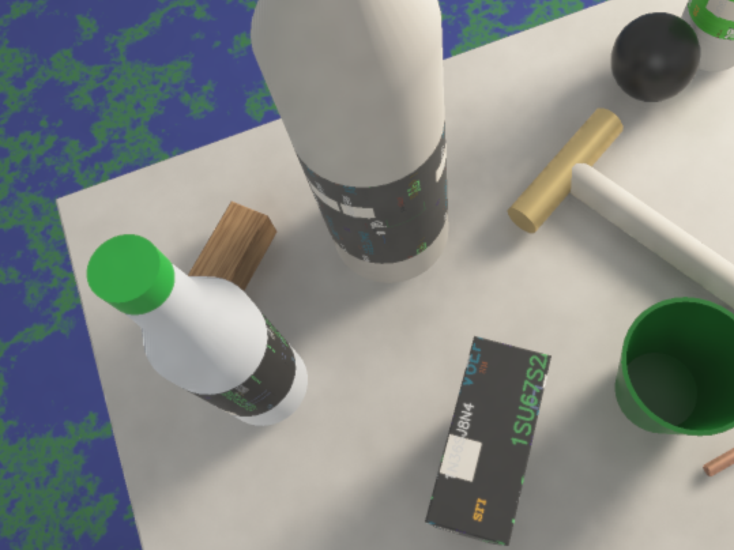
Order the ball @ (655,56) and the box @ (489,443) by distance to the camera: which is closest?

box

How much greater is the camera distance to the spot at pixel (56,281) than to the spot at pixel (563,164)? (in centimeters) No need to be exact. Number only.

90

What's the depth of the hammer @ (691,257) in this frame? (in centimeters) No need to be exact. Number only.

49

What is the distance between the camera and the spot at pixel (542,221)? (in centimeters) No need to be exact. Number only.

52

